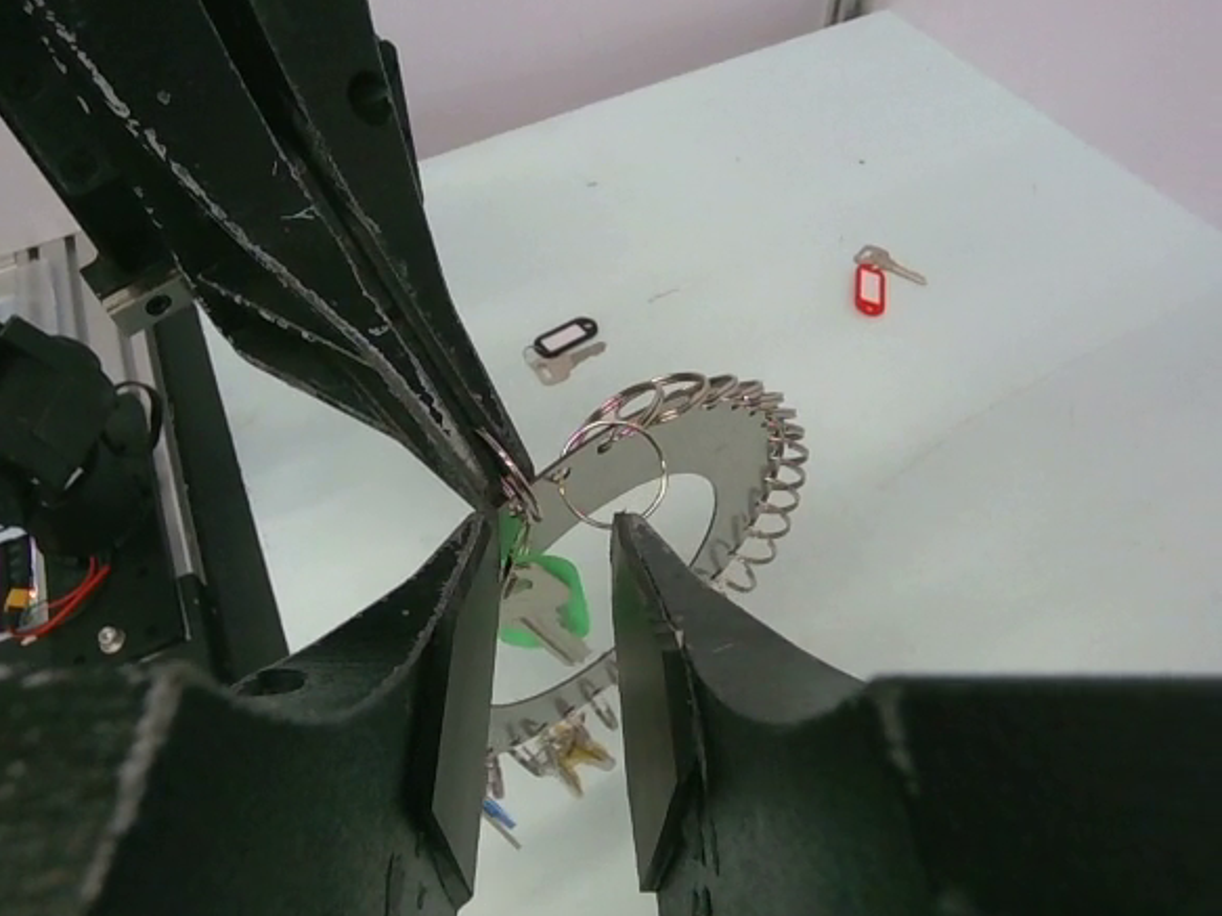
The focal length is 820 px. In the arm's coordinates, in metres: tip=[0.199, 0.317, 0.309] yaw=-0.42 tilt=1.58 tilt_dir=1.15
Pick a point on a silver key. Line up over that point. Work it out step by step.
Silver key: pixel (535, 594)
Going straight down, the gripper lands at: (569, 627)
Offset right in the image ≈ -0.007 m
Offset up in the image ≈ 0.003 m
Image right, in the arm's axes = (cos(yaw), sin(yaw)) = (cos(-0.42), sin(-0.42)) = (0.913, -0.408)
Image up, in the arm's axes = (-sin(yaw), cos(yaw)) = (0.408, 0.913)
Move = offset right × image right + offset up × image up = -0.007 × (0.913, -0.408) + 0.003 × (0.408, 0.913) = (-0.005, 0.006) m
Target = tip + move = (0.199, 0.317) + (-0.005, 0.006) = (0.194, 0.323) m
Distance to move = √((-0.005)² + 0.006²) = 0.008 m
Lined up already (within 0.02 m)? 0.008 < 0.02, so yes
